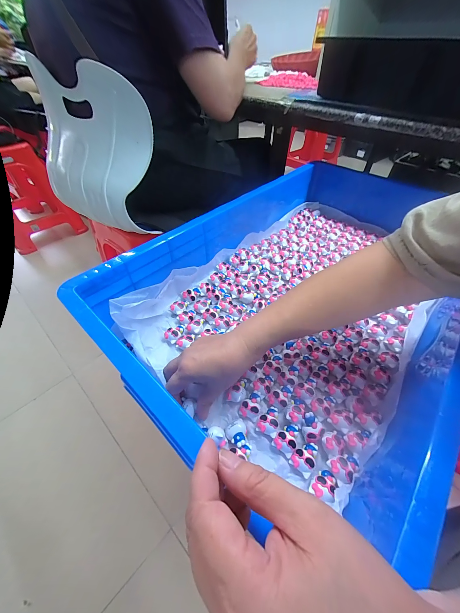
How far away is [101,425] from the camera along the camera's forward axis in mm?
741

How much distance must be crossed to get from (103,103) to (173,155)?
16.2 centimetres

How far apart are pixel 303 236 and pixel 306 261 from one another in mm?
107

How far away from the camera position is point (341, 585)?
8.9 centimetres

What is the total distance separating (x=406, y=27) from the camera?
733mm

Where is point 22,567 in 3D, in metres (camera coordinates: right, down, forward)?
(-0.495, 0.622, 0.550)

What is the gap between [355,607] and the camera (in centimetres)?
8.5

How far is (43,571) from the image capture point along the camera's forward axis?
0.545 metres

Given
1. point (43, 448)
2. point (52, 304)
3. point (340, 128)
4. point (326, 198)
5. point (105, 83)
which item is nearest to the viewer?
point (105, 83)

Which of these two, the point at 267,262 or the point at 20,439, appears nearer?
the point at 267,262

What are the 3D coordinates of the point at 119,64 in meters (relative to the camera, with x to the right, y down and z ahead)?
(-0.219, -0.479, 0.457)

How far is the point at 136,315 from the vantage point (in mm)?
353

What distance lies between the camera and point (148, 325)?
0.380m

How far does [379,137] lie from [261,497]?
658 millimetres

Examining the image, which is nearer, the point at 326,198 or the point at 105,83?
the point at 105,83

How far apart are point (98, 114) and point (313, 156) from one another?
2.193 m

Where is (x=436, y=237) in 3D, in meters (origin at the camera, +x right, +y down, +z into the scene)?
(0.194, -0.065, 0.217)

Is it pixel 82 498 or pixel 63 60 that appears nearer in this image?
pixel 63 60

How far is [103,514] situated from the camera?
2.008 ft

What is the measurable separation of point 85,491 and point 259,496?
0.797 meters

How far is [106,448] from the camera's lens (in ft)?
2.315

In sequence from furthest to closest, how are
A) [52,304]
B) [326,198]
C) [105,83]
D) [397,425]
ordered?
[52,304] > [326,198] > [105,83] > [397,425]

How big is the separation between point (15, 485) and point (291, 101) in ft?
4.124
